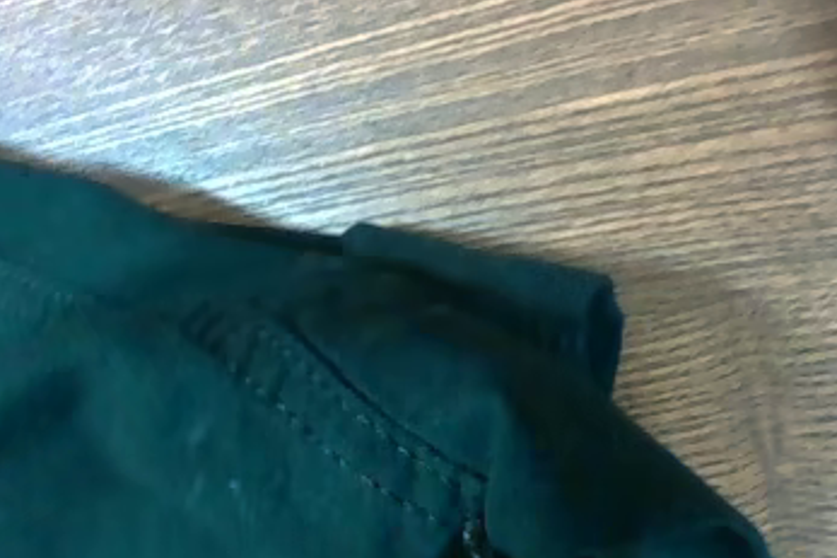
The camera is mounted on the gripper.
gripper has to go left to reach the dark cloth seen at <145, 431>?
yes

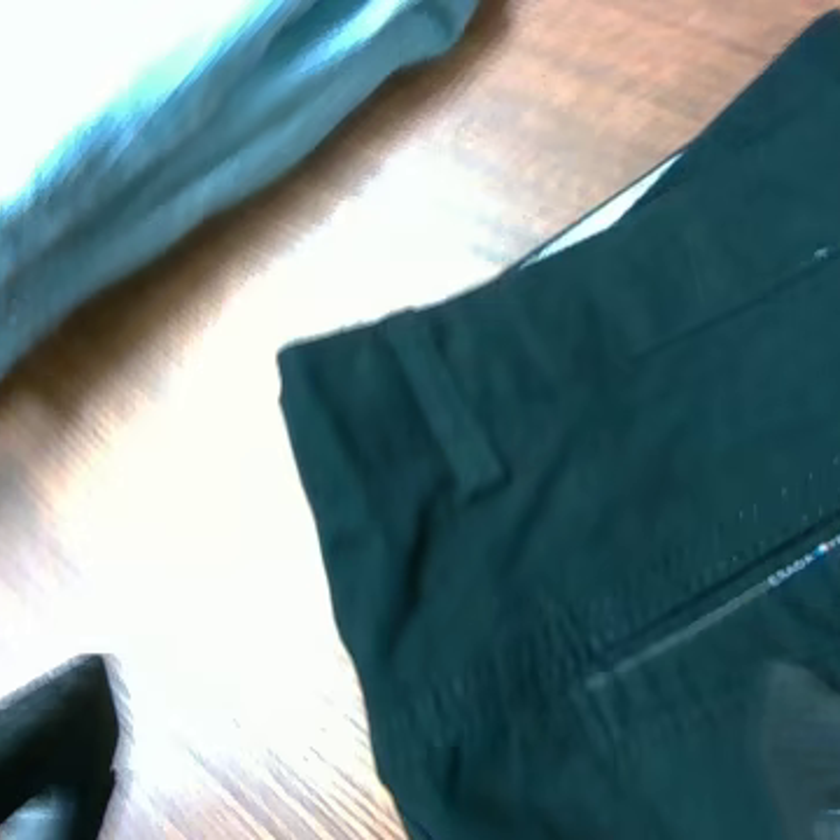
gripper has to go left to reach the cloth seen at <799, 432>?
no

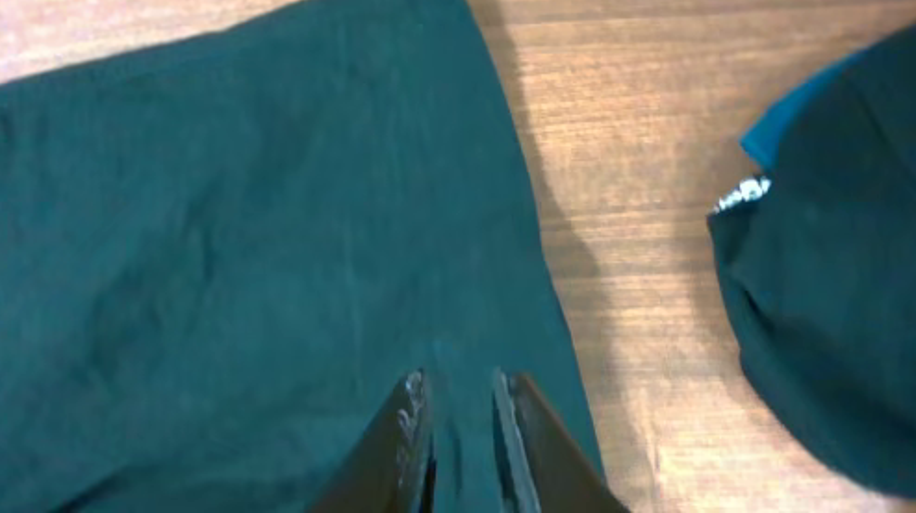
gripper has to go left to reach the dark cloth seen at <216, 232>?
yes

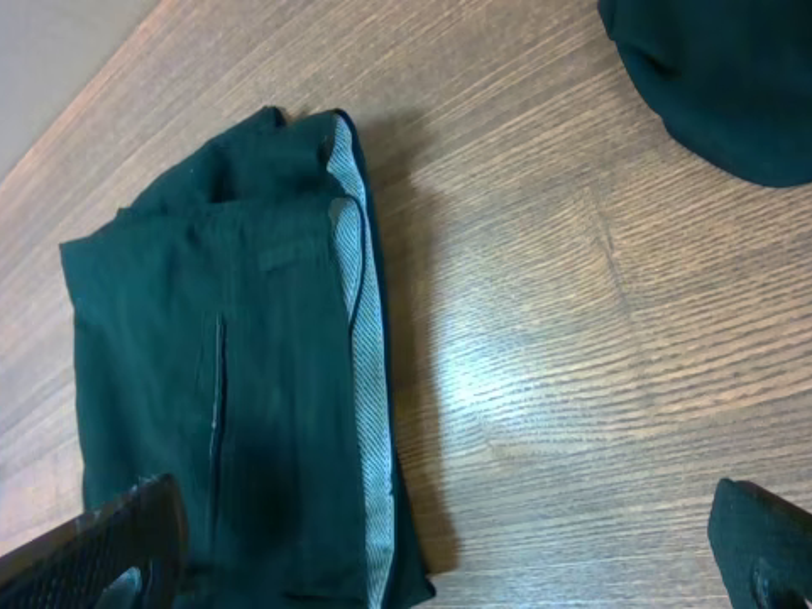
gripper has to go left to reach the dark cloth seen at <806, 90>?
no

